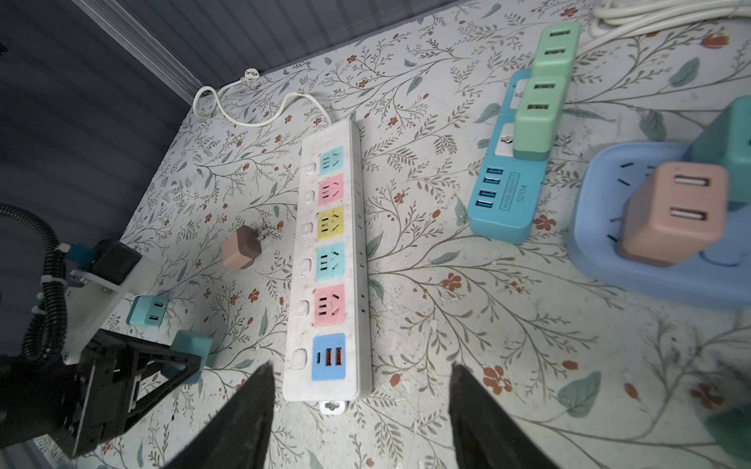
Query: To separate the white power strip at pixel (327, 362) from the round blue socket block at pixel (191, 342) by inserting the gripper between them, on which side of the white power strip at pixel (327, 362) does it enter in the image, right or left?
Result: left
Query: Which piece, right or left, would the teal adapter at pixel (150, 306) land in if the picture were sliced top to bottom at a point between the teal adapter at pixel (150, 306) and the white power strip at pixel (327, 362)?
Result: left
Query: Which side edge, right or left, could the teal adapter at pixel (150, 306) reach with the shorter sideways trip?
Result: left
